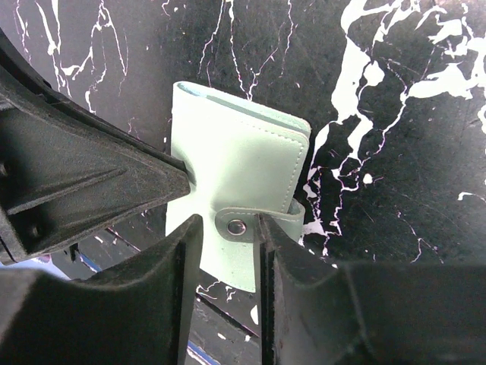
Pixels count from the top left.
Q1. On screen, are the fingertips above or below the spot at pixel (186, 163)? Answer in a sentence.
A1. In the picture, the fingertips are below the spot at pixel (186, 163).

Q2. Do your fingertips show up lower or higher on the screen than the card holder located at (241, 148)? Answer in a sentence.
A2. The fingertips are lower in the picture.

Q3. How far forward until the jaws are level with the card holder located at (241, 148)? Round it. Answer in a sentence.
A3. In the pointing direction, the distance still to close between the jaws and the card holder is 2 cm.

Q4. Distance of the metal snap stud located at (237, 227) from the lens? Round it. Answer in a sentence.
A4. In camera coordinates, the metal snap stud located at (237, 227) has a depth of 15 cm.

